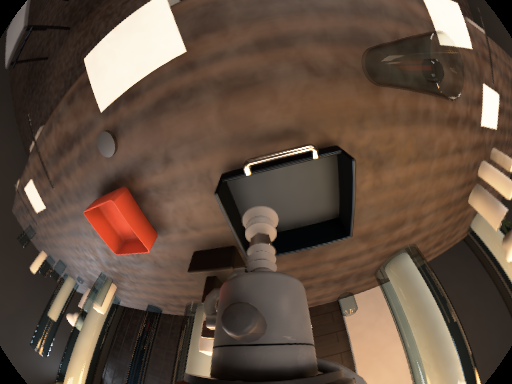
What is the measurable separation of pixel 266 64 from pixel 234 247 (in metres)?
0.314

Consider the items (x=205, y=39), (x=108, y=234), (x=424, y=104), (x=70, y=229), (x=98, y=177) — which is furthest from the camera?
(x=70, y=229)

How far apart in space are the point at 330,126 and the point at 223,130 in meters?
0.150

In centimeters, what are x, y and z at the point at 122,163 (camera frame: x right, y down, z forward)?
(-23.5, -5.0, 25.4)

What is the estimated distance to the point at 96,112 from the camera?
20.2cm

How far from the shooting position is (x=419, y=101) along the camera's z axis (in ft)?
0.623

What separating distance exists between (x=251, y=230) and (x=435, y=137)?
39.9 centimetres

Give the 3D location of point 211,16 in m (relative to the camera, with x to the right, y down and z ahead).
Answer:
(-0.057, -0.226, 0.148)

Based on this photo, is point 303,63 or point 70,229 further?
point 70,229

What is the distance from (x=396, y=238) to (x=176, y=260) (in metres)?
0.557

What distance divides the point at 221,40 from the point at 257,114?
114mm

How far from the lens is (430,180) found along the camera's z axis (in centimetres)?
26.8

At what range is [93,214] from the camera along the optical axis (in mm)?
279

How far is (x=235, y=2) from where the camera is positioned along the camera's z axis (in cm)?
13.8

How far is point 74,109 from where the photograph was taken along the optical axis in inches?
7.48

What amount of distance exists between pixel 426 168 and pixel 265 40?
382 mm

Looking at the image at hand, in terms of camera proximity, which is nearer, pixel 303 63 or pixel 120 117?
pixel 303 63

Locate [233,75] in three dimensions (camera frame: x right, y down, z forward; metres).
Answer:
(-0.029, -0.148, 0.195)

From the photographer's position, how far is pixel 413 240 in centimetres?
36.8

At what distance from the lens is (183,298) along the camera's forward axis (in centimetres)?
49.9

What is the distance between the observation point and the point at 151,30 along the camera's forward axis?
147mm

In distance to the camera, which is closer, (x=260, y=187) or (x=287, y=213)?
(x=260, y=187)

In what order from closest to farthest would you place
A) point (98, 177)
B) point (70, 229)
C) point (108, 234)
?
point (98, 177)
point (108, 234)
point (70, 229)
